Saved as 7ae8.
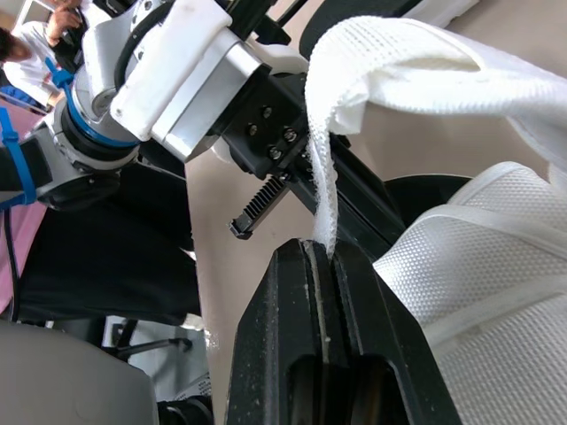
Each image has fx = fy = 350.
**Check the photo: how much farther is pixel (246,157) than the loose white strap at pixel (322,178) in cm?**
6.5 centimetres

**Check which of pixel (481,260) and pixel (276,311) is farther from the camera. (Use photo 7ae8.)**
pixel (481,260)

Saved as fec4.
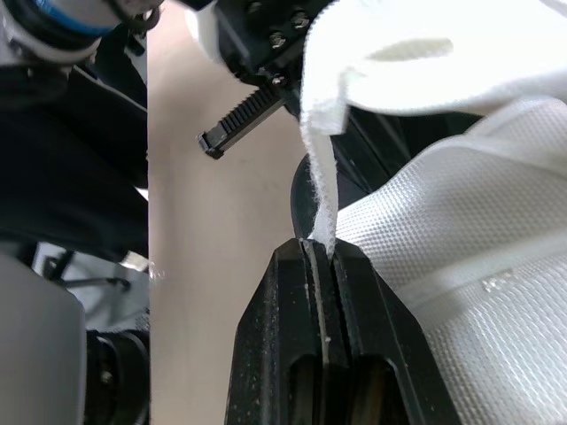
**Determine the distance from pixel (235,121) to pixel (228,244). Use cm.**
7.1 centimetres

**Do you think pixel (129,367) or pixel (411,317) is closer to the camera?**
pixel (411,317)

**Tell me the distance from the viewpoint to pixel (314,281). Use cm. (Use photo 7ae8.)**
7.0 centimetres

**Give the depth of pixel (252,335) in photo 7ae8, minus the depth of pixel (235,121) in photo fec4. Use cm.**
-9.5 centimetres

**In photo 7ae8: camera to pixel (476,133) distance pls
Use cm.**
15.5 centimetres

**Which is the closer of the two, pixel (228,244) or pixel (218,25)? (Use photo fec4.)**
pixel (218,25)

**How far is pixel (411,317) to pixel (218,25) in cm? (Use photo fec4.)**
11.4 centimetres

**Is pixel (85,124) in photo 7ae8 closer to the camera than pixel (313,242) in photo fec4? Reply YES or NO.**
NO

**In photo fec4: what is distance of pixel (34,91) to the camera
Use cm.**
25.0 centimetres

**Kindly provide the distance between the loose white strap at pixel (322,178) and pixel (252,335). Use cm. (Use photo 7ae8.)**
3.7 centimetres

